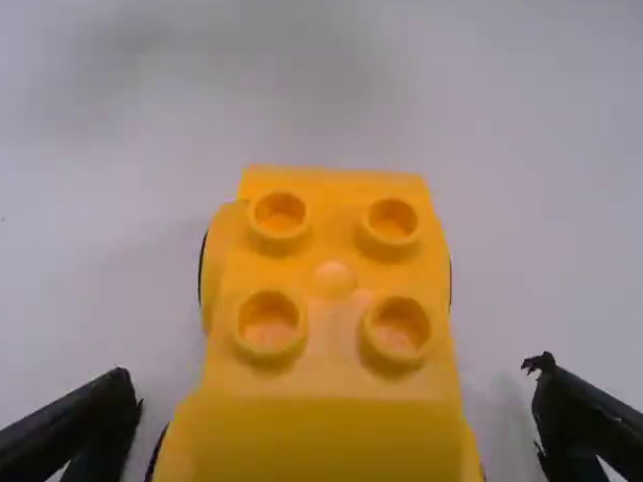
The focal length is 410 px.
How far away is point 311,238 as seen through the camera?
0.249 ft

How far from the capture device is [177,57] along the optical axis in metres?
0.18

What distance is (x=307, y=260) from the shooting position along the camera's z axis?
73mm

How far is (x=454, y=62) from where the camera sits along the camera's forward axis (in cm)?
18.7

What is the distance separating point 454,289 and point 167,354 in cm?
8.4

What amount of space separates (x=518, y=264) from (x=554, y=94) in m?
0.10

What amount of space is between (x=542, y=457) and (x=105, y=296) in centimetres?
12.3

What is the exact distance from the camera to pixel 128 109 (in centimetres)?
16.1

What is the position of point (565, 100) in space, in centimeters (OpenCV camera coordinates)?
(10.8, -6.2, 17.5)

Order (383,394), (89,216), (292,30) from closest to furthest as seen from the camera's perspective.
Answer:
(383,394) → (89,216) → (292,30)

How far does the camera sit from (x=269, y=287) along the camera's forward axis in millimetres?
67

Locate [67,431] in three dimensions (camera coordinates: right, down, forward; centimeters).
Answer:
(-4.5, 3.4, 7.2)

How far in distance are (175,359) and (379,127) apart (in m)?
0.11

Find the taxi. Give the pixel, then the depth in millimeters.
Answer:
(331,332), 66 millimeters

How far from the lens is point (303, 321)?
0.211 feet

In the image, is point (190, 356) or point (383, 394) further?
point (190, 356)

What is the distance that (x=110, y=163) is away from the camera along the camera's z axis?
0.476 ft

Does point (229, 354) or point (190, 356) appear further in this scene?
point (190, 356)
